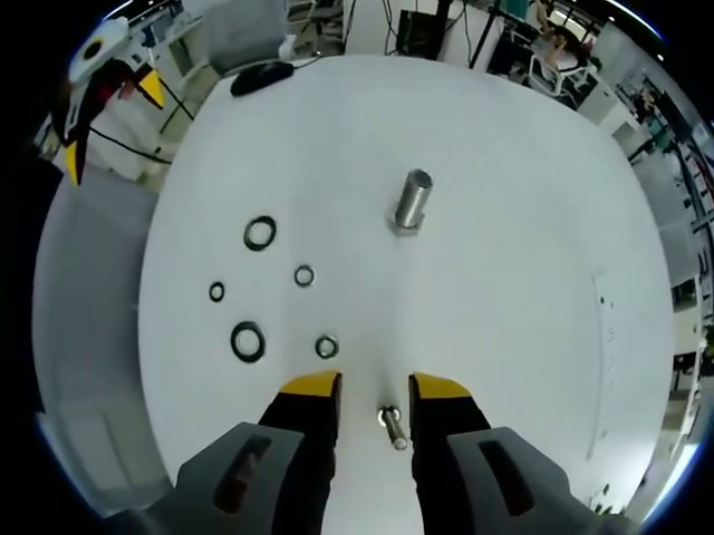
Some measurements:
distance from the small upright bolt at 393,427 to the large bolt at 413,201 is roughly 157 millimeters
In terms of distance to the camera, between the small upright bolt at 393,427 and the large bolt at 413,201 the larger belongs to the large bolt.
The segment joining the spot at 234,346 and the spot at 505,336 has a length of 240 millimeters.
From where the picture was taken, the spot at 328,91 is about 259 millimeters away.
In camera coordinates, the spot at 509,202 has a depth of 223 millimeters.
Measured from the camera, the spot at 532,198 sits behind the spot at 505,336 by 43 millimeters.
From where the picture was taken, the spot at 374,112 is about 248 millimeters away.
